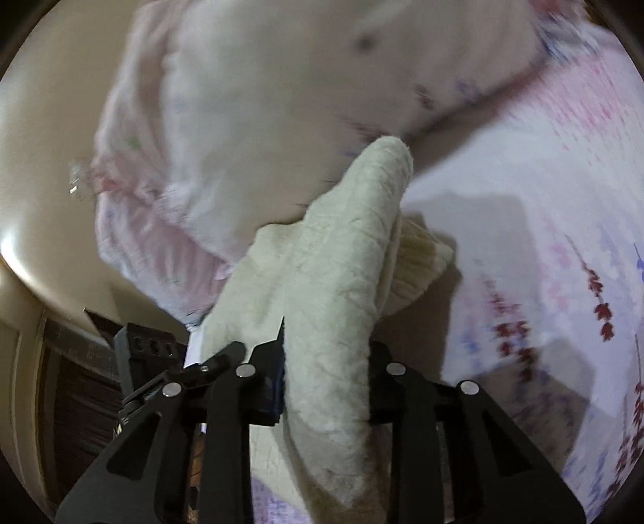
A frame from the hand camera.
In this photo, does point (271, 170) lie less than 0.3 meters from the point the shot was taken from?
yes

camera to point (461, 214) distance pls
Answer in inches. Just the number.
5.9

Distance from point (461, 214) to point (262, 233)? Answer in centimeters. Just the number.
20.4

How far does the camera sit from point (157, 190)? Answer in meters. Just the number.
0.285

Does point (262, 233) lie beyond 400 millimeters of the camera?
no

